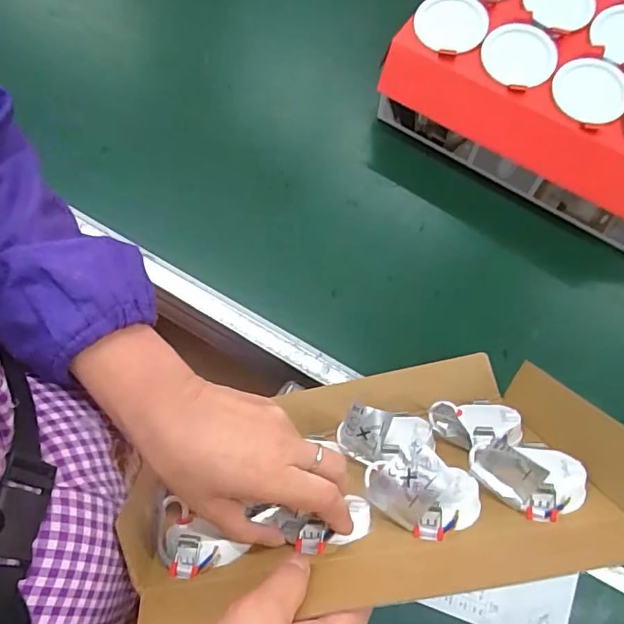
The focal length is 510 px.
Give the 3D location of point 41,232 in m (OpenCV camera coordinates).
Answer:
(-0.151, -0.042, 0.296)

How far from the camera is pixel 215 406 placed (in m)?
0.290

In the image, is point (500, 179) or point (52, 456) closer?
point (52, 456)

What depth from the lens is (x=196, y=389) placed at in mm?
297

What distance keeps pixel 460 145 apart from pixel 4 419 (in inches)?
20.90

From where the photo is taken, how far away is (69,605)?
9.76 inches

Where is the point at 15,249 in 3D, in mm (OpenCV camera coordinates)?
(-160, -32, 285)

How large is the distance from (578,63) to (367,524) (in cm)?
49.6

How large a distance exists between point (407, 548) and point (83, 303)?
240 mm

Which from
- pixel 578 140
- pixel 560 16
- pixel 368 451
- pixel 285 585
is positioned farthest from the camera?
pixel 560 16

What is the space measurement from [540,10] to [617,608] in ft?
1.946

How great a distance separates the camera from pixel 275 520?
1.024 ft

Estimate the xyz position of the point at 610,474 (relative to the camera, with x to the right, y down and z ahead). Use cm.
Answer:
(20.7, 11.4, 34.4)

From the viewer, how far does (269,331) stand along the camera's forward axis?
521 mm

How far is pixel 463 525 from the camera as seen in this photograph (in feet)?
1.049

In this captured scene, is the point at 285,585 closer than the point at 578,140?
Yes

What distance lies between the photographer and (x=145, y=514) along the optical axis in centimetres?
32.9

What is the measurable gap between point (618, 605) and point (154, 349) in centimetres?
44.1

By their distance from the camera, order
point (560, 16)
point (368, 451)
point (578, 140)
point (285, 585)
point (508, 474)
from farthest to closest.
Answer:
point (560, 16) > point (578, 140) > point (368, 451) > point (508, 474) > point (285, 585)

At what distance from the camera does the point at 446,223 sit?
1.939 ft

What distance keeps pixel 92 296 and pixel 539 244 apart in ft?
1.625

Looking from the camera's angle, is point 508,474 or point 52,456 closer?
point 52,456

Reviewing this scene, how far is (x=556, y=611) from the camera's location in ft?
1.340
